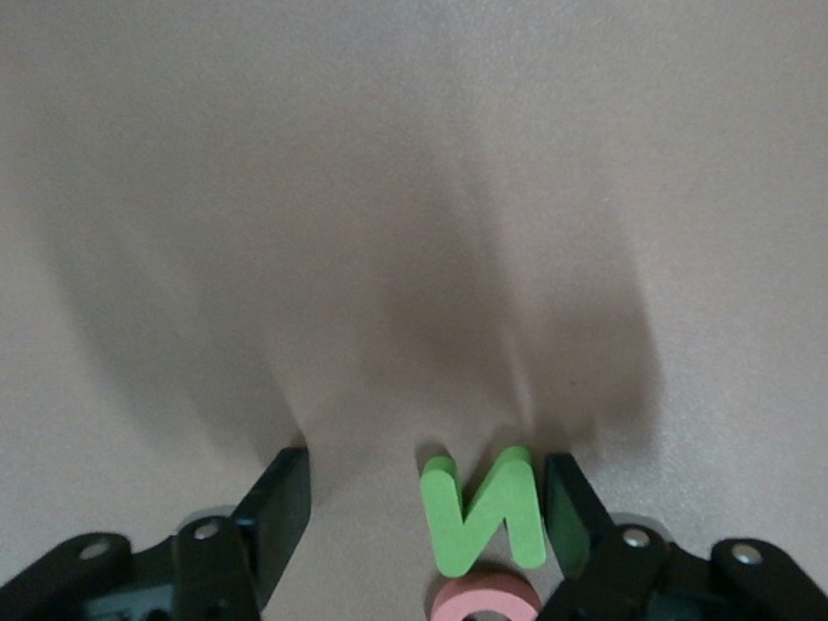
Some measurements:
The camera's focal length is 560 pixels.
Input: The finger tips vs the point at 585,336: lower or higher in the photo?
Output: lower
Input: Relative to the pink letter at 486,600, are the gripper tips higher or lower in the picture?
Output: higher
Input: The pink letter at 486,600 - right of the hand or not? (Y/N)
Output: Y
